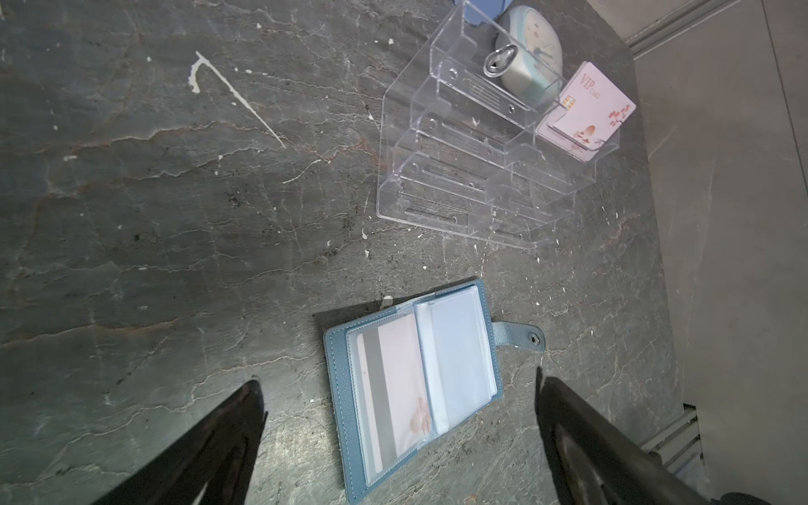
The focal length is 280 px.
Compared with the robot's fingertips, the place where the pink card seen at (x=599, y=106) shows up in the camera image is higher.
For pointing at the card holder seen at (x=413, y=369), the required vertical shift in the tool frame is down.
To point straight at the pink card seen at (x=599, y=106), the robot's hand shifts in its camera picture up.
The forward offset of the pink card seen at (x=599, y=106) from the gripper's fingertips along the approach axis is 20 centimetres.
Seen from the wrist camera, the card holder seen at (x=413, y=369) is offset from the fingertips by 1 centimetre to the right.
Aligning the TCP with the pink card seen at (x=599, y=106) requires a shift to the right.
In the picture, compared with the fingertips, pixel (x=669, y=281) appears higher.
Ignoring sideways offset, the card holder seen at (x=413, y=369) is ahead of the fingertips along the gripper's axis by 9 centimetres.
